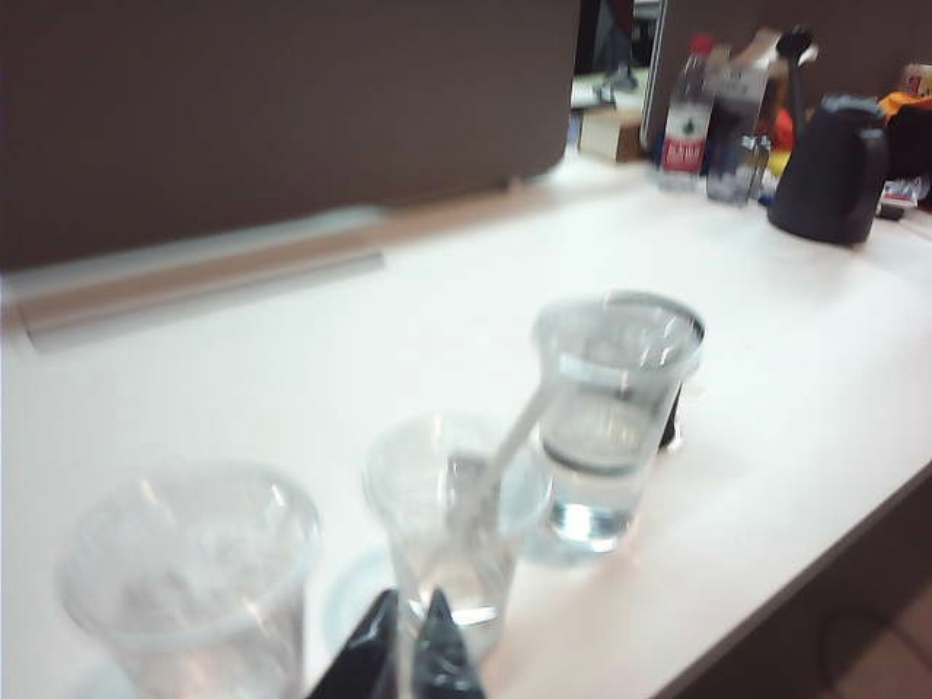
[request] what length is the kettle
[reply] 19.2 cm.
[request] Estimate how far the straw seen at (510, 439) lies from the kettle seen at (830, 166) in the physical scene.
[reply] 74.9 cm.
